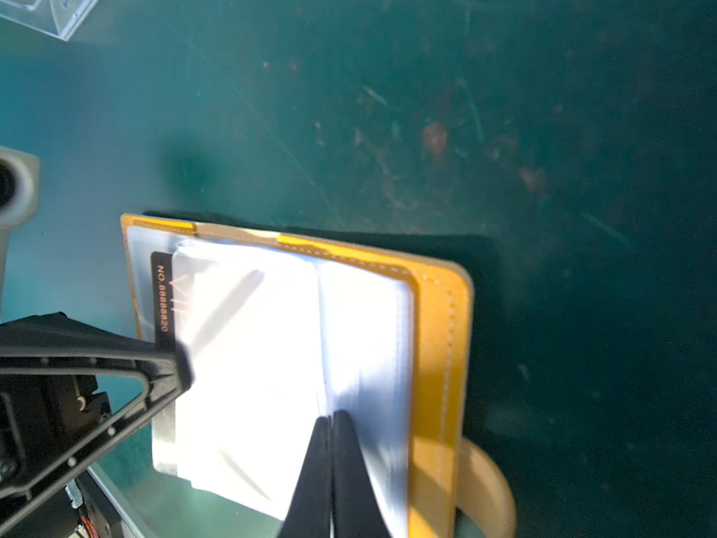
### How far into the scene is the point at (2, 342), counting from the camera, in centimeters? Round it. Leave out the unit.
9

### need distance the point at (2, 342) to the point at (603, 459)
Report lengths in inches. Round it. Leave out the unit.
7

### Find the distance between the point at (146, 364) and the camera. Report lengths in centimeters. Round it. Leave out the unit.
11

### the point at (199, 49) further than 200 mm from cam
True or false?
false

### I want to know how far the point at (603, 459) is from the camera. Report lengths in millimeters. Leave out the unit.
72

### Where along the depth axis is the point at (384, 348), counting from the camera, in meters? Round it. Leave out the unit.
0.08

